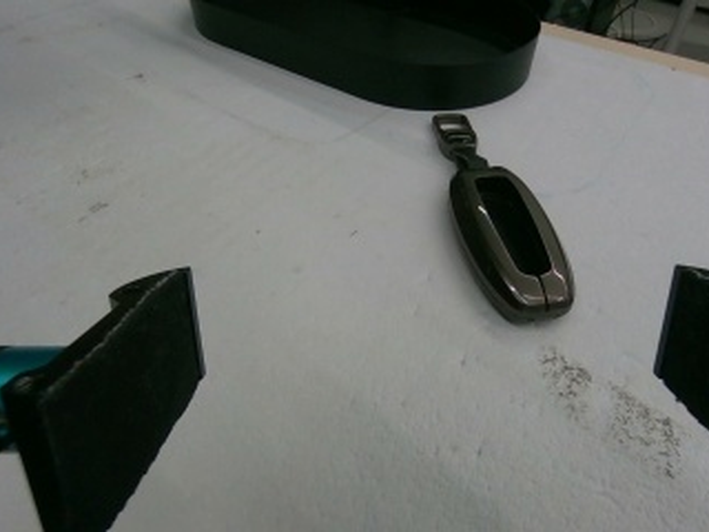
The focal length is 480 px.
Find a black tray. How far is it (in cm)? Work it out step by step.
Pixel: (468, 49)
Edges: (249, 55), (532, 55)
Size in pixels = 532 - 249 = 283 px
Real size ≈ 19.9 cm
Depth = focal length * real size / size in pixels = 480 * 19.9 / 283 = 33.8 cm
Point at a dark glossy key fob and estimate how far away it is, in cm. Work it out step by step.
Pixel: (508, 238)
Edges: (459, 233), (535, 198)
Size in pixels = sqrt((535 - 459)^2 + (233 - 198)^2) = 84 px
Real size ≈ 3.7 cm
Depth = focal length * real size / size in pixels = 480 * 3.7 / 84 = 21.1 cm
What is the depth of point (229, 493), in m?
0.142
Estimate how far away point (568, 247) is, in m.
0.216
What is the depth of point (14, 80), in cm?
32.8
